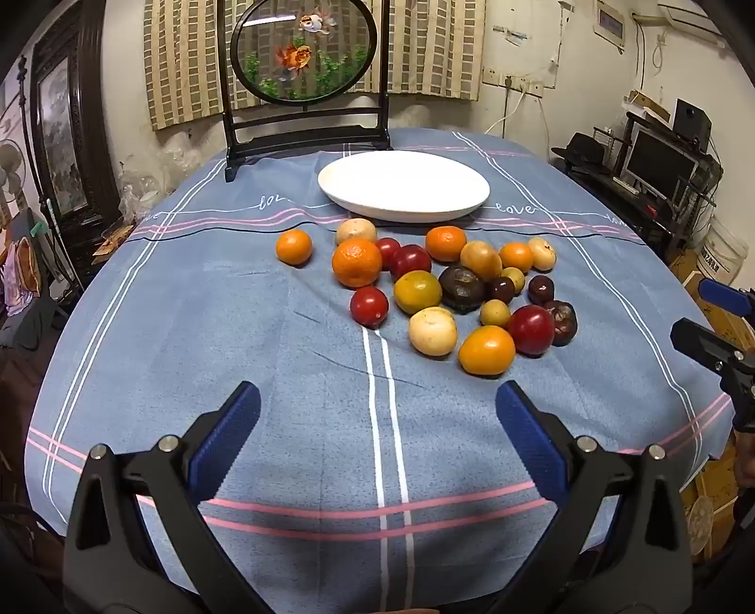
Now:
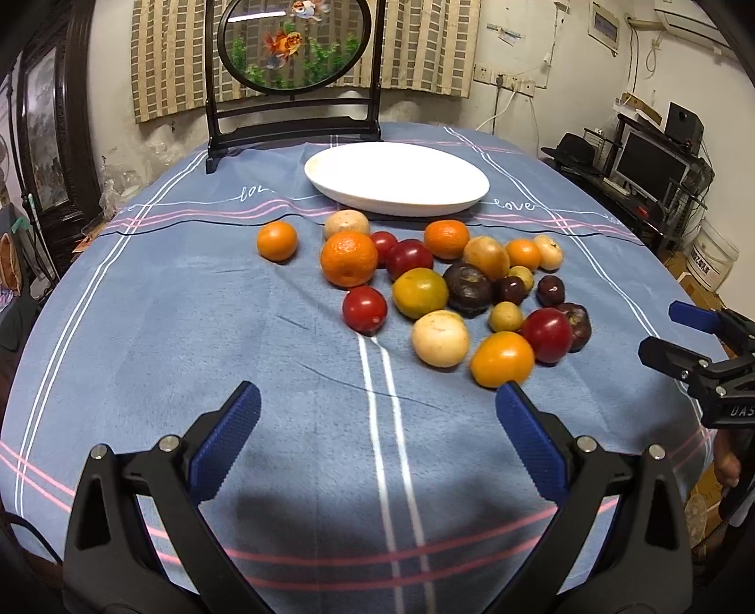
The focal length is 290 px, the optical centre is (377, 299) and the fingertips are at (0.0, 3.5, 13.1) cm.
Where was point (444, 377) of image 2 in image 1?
[436, 363]
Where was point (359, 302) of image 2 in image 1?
[364, 300]
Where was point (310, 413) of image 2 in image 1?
[320, 391]
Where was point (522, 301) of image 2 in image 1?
[512, 299]
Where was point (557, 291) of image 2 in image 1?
[546, 290]
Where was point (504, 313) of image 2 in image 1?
[492, 310]
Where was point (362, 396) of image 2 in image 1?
[364, 378]
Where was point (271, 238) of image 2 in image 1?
[288, 244]
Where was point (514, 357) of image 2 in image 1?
[496, 348]
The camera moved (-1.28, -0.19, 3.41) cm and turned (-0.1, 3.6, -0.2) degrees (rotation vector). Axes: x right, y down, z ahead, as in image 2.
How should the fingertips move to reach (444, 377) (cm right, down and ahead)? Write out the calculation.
Match in image 1: (436, 363)
Lens distortion: small
Corrected for the turn = (436, 363) rotated by (0.1, -3.6, 0.2) degrees = (417, 362)
Shift in x = 417 - 444 = -27 px
Pixels from centre = 417 - 377 = 40 px
Depth = (focal length * move right - pixels from centre * move ahead) / shift = (290 * (-1.28) - 40 * 3.41) / (-27) = (-371.2 - 136.4) / (-27) = -507.6 / (-27) = 18.8 cm
Right of the camera: about 4.6 cm
Down from the camera: about 5.3 cm
From the fingertips = (right, down, depth) - fingertips = (4.6, 5.3, 18.8) - (0.0, 3.5, 13.1) = (4.6, 1.8, 5.7) cm
Between the fingers? no
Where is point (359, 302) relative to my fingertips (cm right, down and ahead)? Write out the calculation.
Match in image 1: (364, 300)
Lens distortion: small
Corrected for the turn = (364, 300) rotated by (0.1, -3.6, 0.2) degrees = (346, 299)
Shift in x = 346 - 359 = -13 px
Pixels from centre = 346 - 377 = -31 px
Depth = (focal length * move right - pixels from centre * move ahead) / shift = (290 * (-1.28) - (-31) * 3.41) / (-13) = (-371.2 - (-105.71)) / (-13) = -265.49 / (-13) = 20.4 cm
Right of the camera = (x - centre x) * depth / focal length = (359 - 377) * 20.4 / 290 = -1.3 cm
Down from the camera = (y - centre y) * depth / focal length = (302 - 299) * 20.4 / 290 = 0.2 cm
From the fingertips = (right, down, depth) - fingertips = (-1.3, 0.2, 20.4) - (0.0, 3.5, 13.1) = (-1.3, -3.3, 7.3) cm
Between the fingers? no
